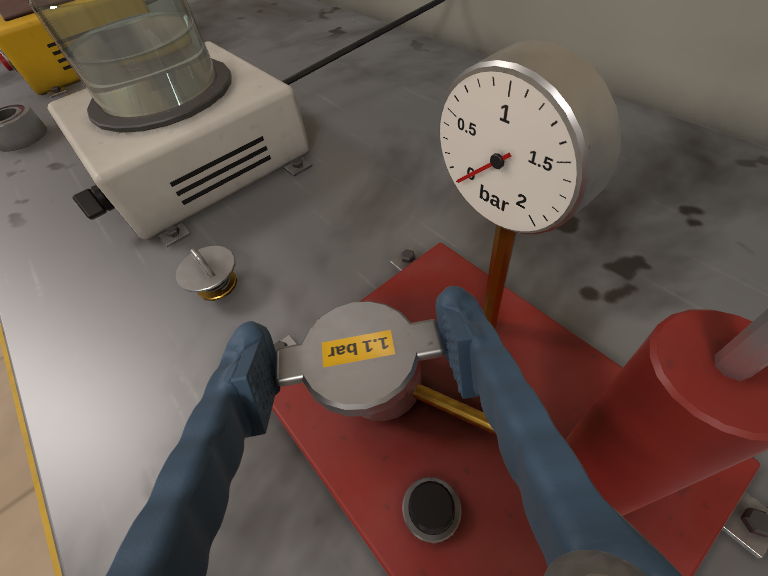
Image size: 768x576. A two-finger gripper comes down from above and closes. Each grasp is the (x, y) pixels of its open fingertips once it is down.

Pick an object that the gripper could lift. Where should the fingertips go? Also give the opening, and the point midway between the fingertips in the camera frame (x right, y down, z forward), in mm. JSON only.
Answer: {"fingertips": [[171, 297], [246, 254]], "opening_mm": 75, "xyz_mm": [-160, -12, 366]}

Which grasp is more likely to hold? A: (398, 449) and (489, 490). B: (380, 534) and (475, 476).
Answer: B

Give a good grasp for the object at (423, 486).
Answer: [[392, 509], [473, 510]]

